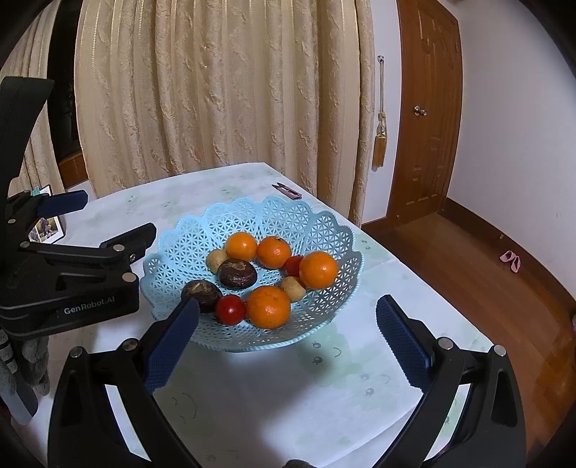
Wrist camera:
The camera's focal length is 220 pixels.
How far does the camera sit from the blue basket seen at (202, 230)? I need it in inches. Maybe 10.6 in.
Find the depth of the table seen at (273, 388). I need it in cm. Its depth is about 14.4 cm.
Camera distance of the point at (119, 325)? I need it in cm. It's 18.3 cm away.
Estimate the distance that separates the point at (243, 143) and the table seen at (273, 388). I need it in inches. 33.8 in
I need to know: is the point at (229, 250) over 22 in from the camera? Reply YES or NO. NO
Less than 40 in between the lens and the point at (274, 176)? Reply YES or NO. YES
